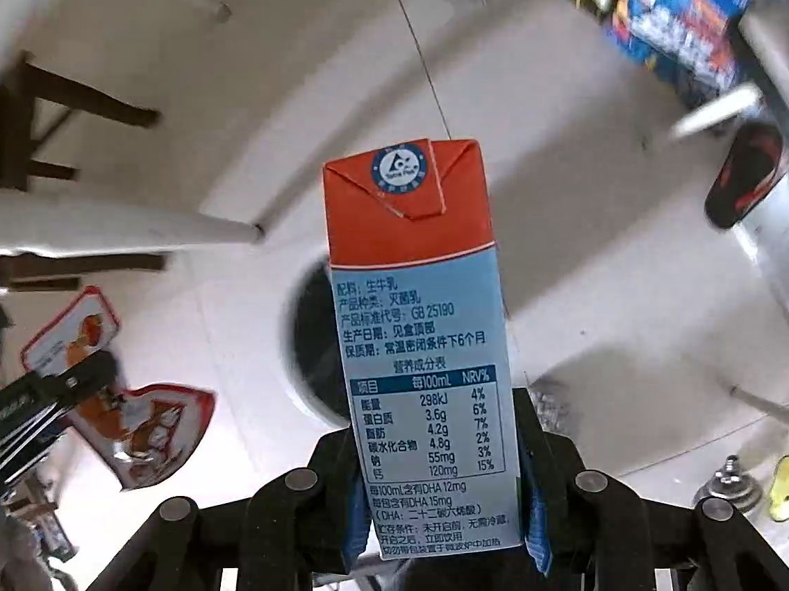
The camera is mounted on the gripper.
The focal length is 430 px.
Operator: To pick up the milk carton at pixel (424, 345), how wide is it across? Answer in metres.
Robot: ~0.035 m
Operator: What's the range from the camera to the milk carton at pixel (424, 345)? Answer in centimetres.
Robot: ~8.7 cm
